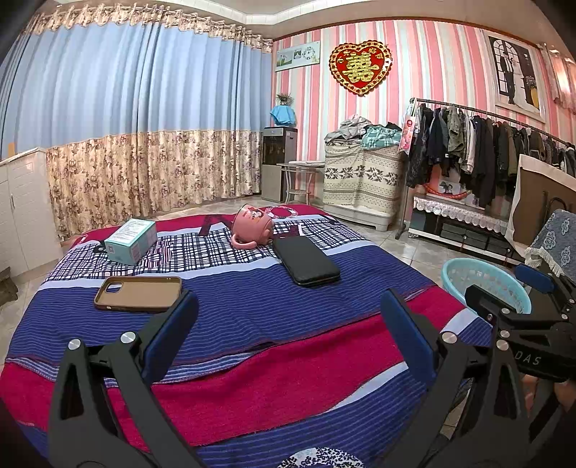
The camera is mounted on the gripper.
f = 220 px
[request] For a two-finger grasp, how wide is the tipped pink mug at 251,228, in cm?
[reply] It measures about 8.5 cm.
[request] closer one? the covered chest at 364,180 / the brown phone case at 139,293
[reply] The brown phone case is nearer.
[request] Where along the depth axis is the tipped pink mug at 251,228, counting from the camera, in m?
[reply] Its depth is about 0.438 m.
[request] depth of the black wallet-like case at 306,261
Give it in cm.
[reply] Its depth is about 37.9 cm.
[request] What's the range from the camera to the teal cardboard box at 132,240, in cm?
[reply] The camera is 34.3 cm from the teal cardboard box at 132,240.
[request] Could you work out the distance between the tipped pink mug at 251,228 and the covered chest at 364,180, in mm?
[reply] About 1834 mm apart.
